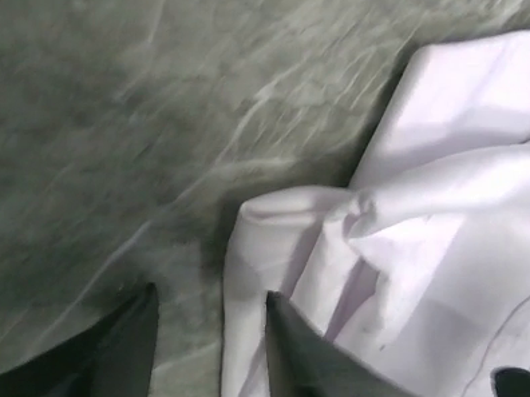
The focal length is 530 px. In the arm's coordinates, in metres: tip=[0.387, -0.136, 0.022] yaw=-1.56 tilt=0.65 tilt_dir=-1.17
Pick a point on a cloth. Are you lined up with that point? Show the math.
Cloth: pixel (501, 199)
Spot straight below the gripper: (188, 277)
Error right in the picture ~ 0.094 m
Error up in the picture ~ 0.014 m
Picture right, in the arm's axes = (cos(yaw), sin(yaw)) = (cos(-1.56), sin(-1.56)) = (0.011, -1.000)
Picture up, in the arm's axes = (-sin(yaw), cos(yaw)) = (1.000, 0.011)
Move = error right * picture right + error up * picture up = 0.094 * (0.011, -1.000) + 0.014 * (1.000, 0.011) = (0.015, -0.094) m
Target = tip + move = (0.387, -0.136) + (0.015, -0.094) = (0.402, -0.230) m
Distance to move = sqrt(0.015**2 + (-0.094)**2) = 0.095 m
Lined up (within 0.02 m)? 0.095 >= 0.02, so no
